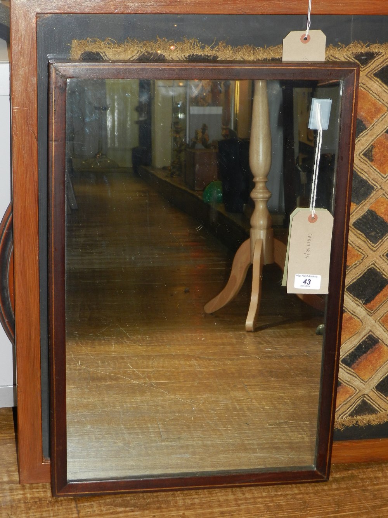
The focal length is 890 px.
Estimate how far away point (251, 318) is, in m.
1.31
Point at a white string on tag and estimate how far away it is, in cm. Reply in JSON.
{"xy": [316, 162], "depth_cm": 124.6}
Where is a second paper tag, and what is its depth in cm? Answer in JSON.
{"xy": [310, 252], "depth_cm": 126.0}
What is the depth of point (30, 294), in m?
1.26
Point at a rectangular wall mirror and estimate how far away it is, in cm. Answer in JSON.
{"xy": [173, 270], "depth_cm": 126.9}
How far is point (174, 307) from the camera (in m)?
1.29
